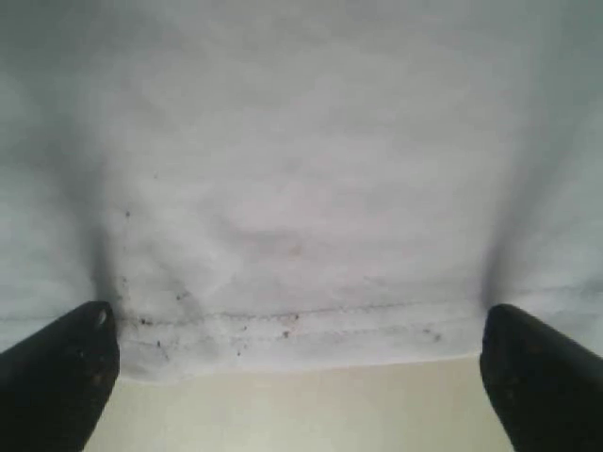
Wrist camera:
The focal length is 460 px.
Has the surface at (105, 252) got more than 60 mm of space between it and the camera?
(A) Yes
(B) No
(A)

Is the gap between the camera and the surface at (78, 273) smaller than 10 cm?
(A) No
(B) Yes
(A)

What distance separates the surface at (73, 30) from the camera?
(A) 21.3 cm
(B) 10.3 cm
(B)

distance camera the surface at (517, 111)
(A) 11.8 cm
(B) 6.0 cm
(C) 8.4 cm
(A)

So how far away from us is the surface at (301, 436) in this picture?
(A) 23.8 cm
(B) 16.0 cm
(B)

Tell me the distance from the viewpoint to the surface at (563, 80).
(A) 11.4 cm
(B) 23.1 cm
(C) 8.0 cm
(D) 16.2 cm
(A)

